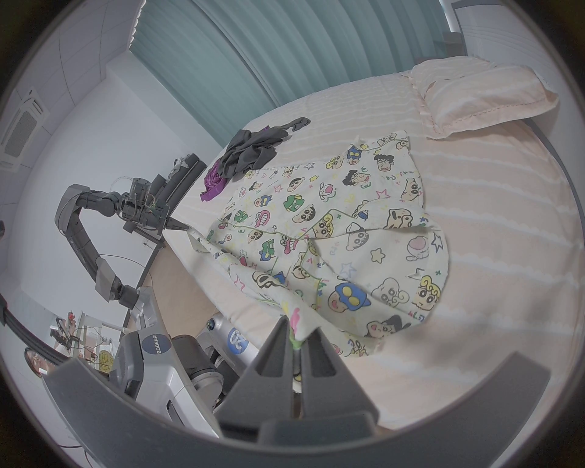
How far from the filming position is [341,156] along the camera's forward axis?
13.75 inches

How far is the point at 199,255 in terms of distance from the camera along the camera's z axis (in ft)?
1.63

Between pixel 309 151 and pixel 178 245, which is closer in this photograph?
pixel 309 151

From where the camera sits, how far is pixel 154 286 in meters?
1.70

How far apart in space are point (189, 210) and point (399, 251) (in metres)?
1.03

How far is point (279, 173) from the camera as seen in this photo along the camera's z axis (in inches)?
18.90

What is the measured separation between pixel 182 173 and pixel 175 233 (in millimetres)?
2012

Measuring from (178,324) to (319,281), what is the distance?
147.9 centimetres

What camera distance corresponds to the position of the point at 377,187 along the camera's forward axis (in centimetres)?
25.8

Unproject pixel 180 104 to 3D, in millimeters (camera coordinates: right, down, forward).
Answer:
(-1773, -2048, 1730)

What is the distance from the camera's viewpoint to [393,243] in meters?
0.21

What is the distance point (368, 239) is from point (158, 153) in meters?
3.15

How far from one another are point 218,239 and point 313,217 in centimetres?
30.7

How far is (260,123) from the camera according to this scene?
1151 millimetres

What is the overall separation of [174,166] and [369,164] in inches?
119.93

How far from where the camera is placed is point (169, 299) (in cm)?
131.5

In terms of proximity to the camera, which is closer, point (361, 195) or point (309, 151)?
point (361, 195)

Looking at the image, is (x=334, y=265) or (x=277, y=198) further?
(x=277, y=198)

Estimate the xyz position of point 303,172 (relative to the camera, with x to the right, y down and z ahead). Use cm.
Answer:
(3.0, -16.5, 40.8)

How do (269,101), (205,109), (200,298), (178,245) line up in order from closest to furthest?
(178,245) < (200,298) < (269,101) < (205,109)

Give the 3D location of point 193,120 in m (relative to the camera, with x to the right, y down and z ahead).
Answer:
(-1.610, -1.865, 1.993)

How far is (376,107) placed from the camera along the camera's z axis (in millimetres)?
431

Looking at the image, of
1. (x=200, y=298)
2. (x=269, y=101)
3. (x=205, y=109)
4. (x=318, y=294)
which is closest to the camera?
(x=318, y=294)
